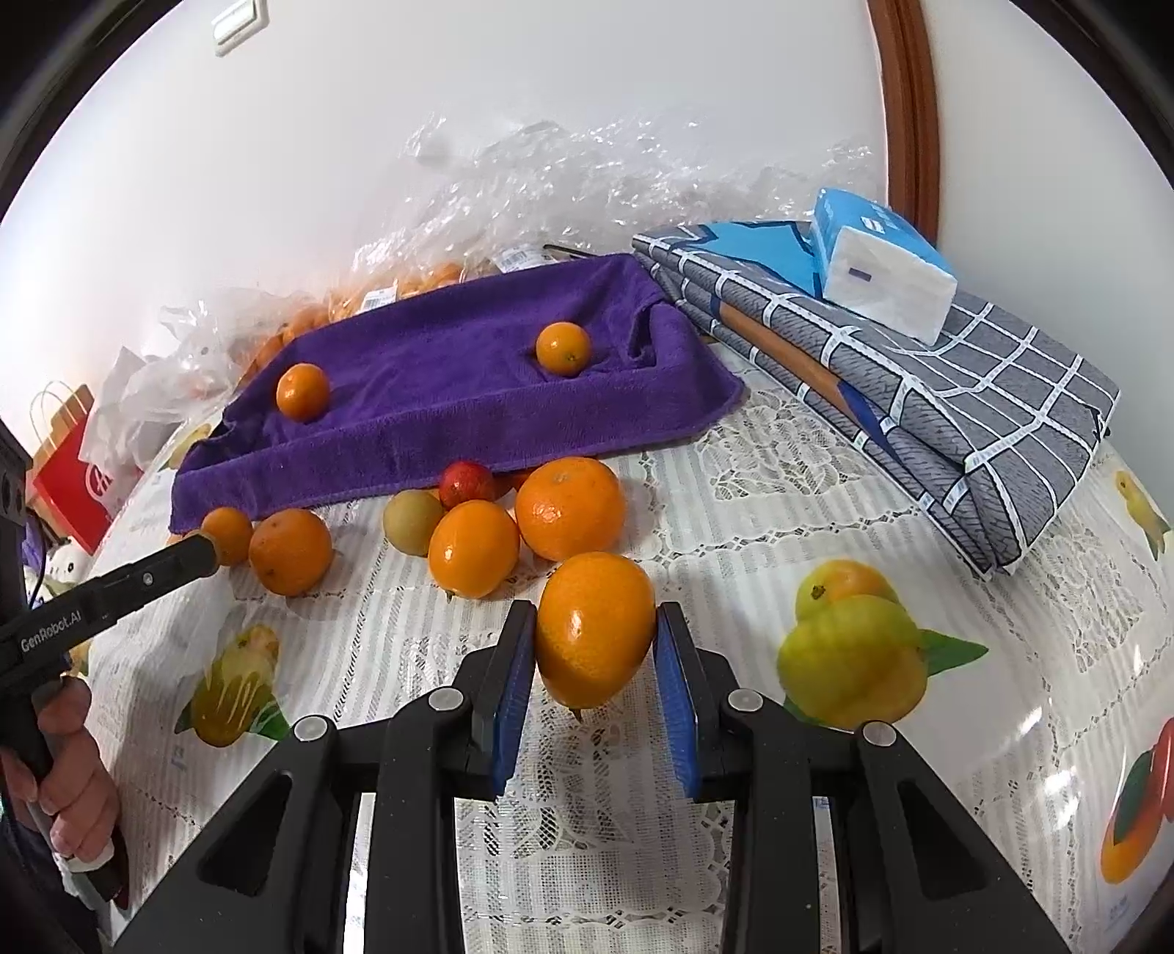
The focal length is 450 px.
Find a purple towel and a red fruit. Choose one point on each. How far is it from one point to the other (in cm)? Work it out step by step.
Purple towel: at (438, 379), depth ≈ 28.0 cm
Red fruit: at (462, 481), depth ≈ 17.9 cm
Gap across the image ≈ 8.8 cm
Depth gap = 28.0 - 17.9 = 10.1 cm
Straight-line distance = sqrt(gap across the image^2 + depth gap^2) = sqrt(8.8^2 + 10.1^2) = 13.4 cm
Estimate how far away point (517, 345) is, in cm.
28.5
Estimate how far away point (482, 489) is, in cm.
18.2
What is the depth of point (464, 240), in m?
0.404
